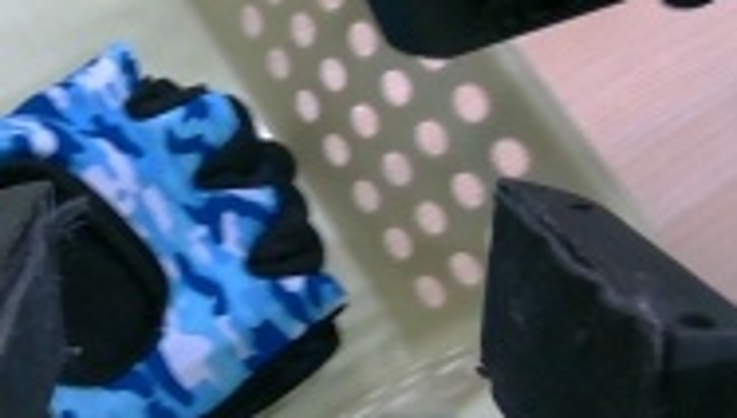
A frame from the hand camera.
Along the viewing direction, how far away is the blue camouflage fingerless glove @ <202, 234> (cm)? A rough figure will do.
21 cm
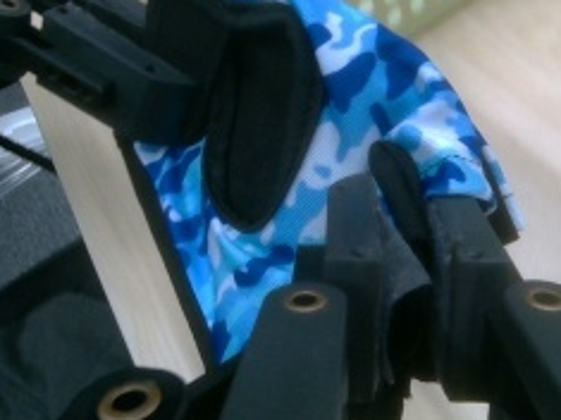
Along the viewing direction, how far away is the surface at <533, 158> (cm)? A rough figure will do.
21 cm
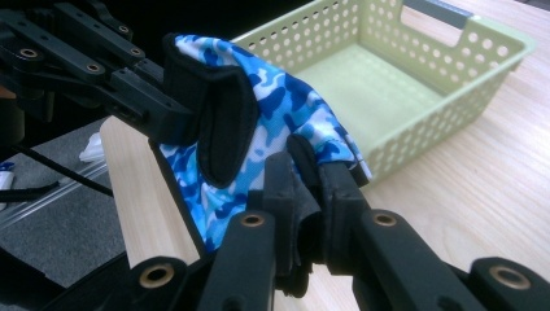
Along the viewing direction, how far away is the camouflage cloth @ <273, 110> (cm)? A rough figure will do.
10 cm
